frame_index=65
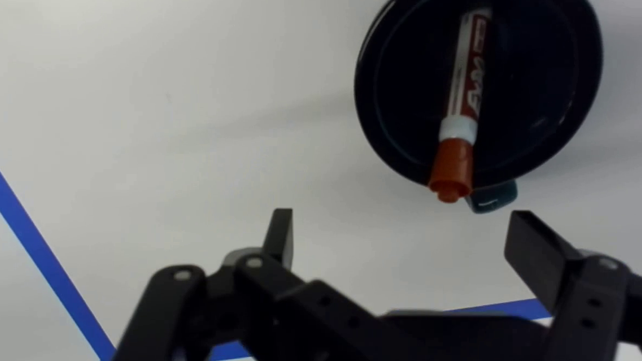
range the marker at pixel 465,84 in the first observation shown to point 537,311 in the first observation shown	23.5 centimeters.
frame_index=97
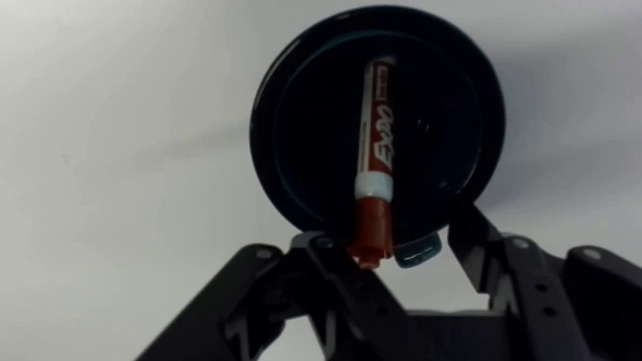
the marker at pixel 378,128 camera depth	17.8 centimeters.
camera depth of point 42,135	25.0 centimeters.
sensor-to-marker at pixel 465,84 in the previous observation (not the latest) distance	19.3 centimeters.
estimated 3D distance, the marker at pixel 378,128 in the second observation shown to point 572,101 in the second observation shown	15.4 centimeters.
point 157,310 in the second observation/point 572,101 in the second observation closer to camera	Point 572,101 in the second observation.
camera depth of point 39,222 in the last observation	27.2 centimeters.
